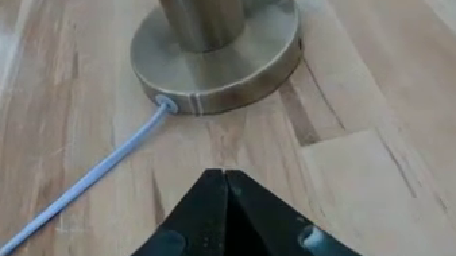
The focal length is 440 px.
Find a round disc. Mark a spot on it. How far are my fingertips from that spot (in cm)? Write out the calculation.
Where the fingertips would meet: pixel (226, 179), depth ≈ 10.9 cm
Round disc: pixel (217, 80), depth ≈ 20.0 cm
Forward = object depth − fingertip depth = 20.0 − 10.9 = 9.1 cm
Right of the fingertips ≈ 0.5 cm
Down from the fingertips ≈ -3.0 cm
Distance = √(forward² + right² + down²) = √(9.1² + 0.5² + (-3.0)²) = 9.6 cm
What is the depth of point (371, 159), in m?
0.158
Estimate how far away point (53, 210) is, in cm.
18.9
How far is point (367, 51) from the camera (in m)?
0.199
